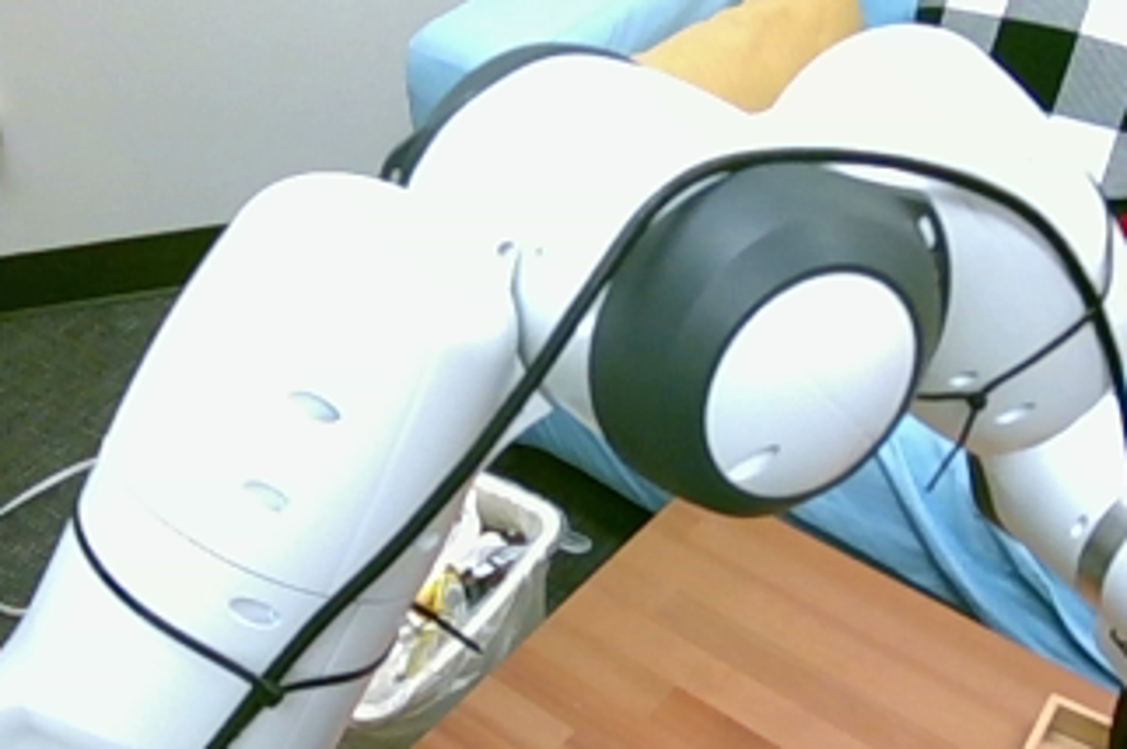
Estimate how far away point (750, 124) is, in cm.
43.2
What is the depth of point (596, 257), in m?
0.41
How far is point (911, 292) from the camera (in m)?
0.40
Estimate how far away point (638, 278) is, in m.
0.39
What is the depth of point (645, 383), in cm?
38.9
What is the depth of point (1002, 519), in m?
0.77
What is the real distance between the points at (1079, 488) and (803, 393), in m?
0.38
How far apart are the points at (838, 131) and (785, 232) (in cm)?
10.4
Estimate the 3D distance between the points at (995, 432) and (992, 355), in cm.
5.1
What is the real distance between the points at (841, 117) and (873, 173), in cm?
2.9
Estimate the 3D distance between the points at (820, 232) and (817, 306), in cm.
2.0
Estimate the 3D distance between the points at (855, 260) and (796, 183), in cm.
3.0
